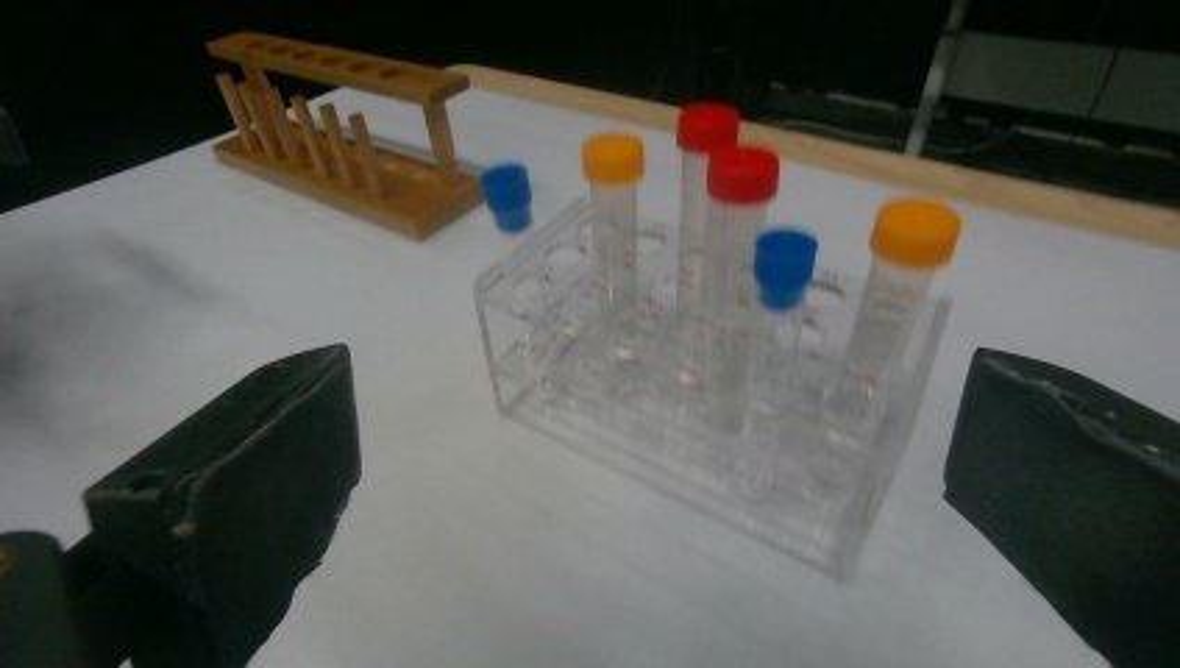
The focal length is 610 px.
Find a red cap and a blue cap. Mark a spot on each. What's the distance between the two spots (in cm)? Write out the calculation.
Red cap: pixel (744, 165), depth ≈ 17.3 cm
Blue cap: pixel (783, 249), depth ≈ 15.9 cm
Offset in the image plane ≈ 2.7 cm
Depth offset = 17.3 - 15.9 = 1.4 cm
Distance = √(offset in the image plane² + depth offset²) = √(2.7² + 1.4²) = 3.0 cm
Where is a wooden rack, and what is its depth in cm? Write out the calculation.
Pixel: (407, 193)
Edges: (327, 201), (358, 54)
Size in the image = √((358 - 327)² + (201 - 54)²) = 150 px
Real size ≈ 10.0 cm
Depth = focal length × real size / size in the image = 610 × 10.0 / 150 = 40.7 cm
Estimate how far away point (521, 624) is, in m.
0.203
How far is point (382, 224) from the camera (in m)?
0.399
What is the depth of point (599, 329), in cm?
20.9
